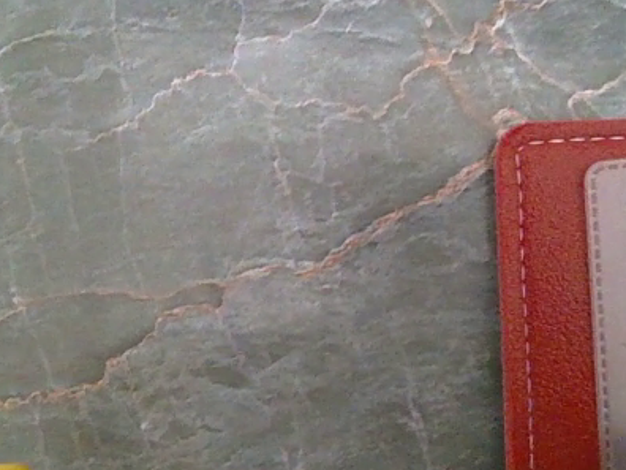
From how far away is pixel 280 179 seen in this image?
0.105 m

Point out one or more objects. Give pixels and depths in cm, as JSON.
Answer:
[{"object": "card holder", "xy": [546, 374], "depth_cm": 10.0}]

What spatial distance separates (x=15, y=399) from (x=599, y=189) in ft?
0.350

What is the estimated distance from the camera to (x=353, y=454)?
0.105 m

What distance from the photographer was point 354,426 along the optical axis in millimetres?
105

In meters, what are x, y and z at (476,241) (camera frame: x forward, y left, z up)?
(0.102, -0.027, -0.001)

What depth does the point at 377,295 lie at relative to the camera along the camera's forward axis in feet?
0.340

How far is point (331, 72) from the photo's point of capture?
0.104 m

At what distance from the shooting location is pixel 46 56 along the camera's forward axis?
109 millimetres

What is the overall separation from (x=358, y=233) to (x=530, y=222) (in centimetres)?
2.8

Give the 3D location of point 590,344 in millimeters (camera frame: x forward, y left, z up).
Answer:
(99, -45, -18)

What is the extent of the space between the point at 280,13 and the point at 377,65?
1.8 cm

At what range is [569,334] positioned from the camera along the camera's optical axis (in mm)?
100

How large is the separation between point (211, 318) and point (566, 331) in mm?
59

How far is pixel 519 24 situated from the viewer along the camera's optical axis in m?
0.100
